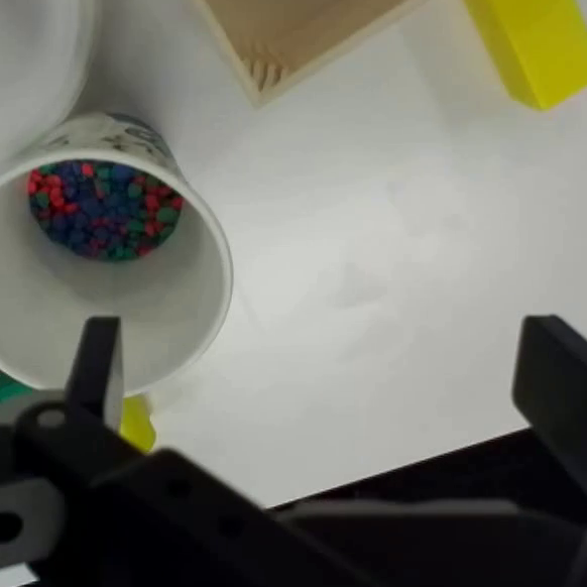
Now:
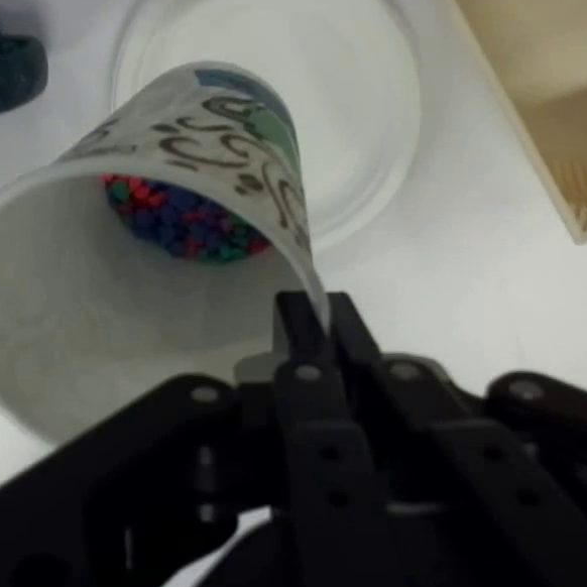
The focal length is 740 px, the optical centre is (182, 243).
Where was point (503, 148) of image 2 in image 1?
[185, 30]
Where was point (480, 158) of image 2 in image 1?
[162, 43]
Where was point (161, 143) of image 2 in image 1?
moved
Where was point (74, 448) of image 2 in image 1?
on the gripper
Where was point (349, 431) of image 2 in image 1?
on the gripper
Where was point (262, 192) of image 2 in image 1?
moved
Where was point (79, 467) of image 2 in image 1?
on the gripper
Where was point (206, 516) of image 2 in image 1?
on the gripper
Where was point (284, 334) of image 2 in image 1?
on the gripper
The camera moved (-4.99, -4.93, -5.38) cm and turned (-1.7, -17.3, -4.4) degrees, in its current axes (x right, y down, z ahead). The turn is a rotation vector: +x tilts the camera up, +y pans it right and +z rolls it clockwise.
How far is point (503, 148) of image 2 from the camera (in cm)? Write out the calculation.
Same point in image 1: (185, 30)
Lens distortion: small
Corrected for the turn = (185, 30) rotated by (1.7, 17.3, 4.4) degrees = (435, 4)
Shift in y = 4 - 148 = -144 px
Pixels from centre = 4 - 243 = -239 px
Depth = (focal length * move down - pixels from centre * move ahead) / shift = (740 * (-4.93) - (-239) * (-5.38)) / (-144) = (-3648.2 - 1285.82) / (-144) = -4934.02 / (-144) = 34.3 cm
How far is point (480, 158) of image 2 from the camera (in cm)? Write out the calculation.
Same point in image 1: (162, 43)
Lens distortion: small
Corrected for the turn = (162, 43) rotated by (1.7, 17.3, 4.4) degrees = (409, 18)
Shift in y = 18 - 158 = -140 px
Pixels from centre = 18 - 243 = -225 px
Depth = (focal length * move down - pixels from centre * move ahead) / shift = (740 * (-4.93) - (-225) * (-5.38)) / (-140) = (-3648.2 - 1210.5) / (-140) = -4858.7 / (-140) = 34.7 cm
